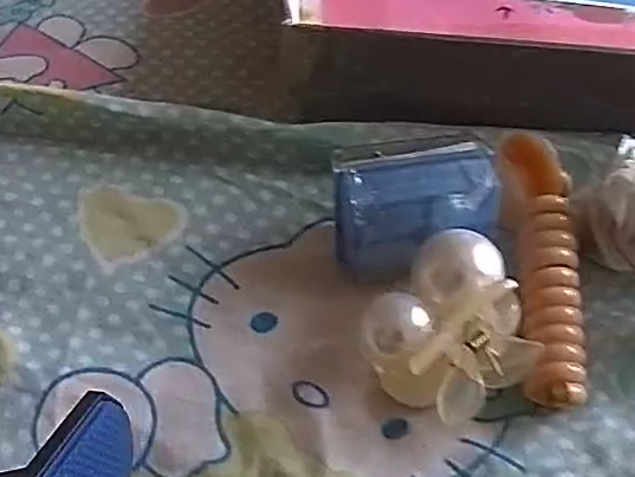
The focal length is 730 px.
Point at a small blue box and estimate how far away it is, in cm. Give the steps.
Pixel: (395, 193)
Opposite edges: (335, 217), (499, 199)
Span in pixels = √((499 - 335)² + (217 - 199)²) = 165 px
Actual span ≈ 4.3 cm
Depth = focal length · actual span / span in pixels = 730 · 4.3 / 165 = 19.0 cm
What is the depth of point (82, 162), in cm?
20.7
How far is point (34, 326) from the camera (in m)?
0.176
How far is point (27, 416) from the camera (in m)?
0.161
